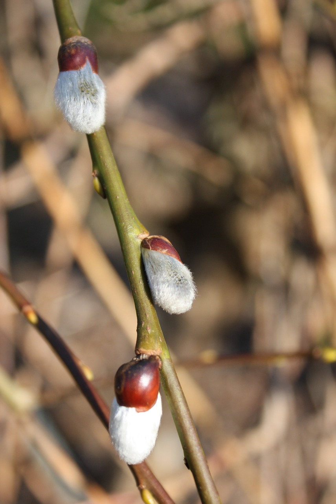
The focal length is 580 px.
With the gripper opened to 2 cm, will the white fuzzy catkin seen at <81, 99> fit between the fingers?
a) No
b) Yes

b

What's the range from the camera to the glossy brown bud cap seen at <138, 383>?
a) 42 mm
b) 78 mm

b

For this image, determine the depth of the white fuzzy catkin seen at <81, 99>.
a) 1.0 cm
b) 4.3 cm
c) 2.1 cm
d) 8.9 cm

d

